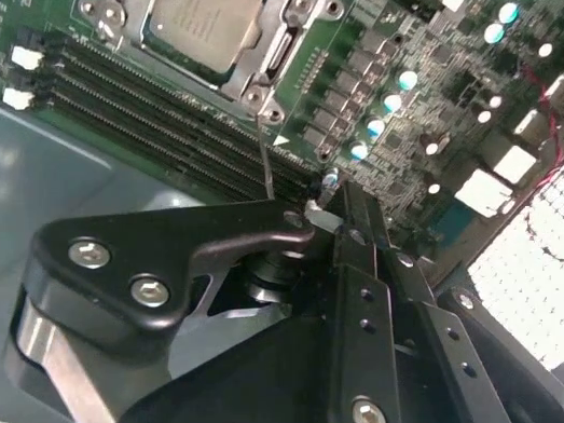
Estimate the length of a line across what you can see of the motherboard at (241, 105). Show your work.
Actual span: about 24.7 cm
Edge pixels: (8, 105), (535, 105)
Span in pixels = 535 - 8 = 527 px
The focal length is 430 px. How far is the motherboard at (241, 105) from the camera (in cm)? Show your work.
Distance from the camera = focal length * actual span / span in pixels = 430 * 24.7 / 527 = 20.2 cm
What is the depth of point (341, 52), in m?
0.201
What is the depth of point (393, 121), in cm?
21.7
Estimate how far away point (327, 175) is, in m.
0.224
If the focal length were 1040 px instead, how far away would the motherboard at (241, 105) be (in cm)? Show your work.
Distance from the camera = focal length * actual span / span in pixels = 1040 * 24.7 / 527 = 48.7 cm
